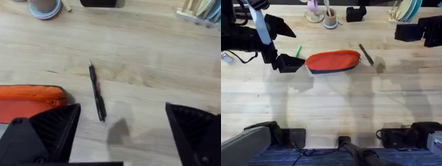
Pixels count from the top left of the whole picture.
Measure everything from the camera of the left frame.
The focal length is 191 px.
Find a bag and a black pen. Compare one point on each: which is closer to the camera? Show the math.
Bag: pixel (9, 102), depth ~ 35.3 cm
Black pen: pixel (98, 94), depth ~ 42.0 cm
Compare the depths: 35.3 < 42.0
Closer: bag
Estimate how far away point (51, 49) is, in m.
0.462
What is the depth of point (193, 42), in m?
0.441
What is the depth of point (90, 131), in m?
0.408
